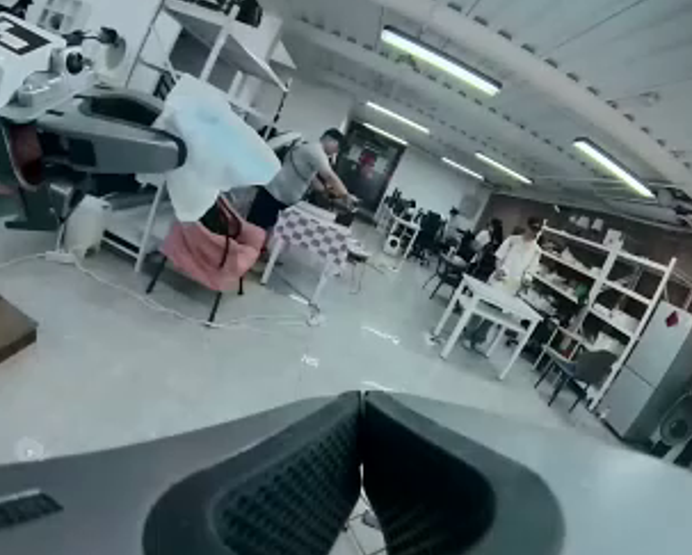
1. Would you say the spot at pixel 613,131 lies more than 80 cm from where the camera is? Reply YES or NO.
YES
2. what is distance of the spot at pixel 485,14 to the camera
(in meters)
The spot at pixel 485,14 sits about 1.54 m away.
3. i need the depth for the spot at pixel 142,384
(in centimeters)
Close to 116 cm.
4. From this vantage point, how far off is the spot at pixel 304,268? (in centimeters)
294 cm or so.
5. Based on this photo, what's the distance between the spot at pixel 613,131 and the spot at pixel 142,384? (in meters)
Looks like 2.97 m.
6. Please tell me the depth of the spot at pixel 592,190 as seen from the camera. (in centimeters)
324 cm.
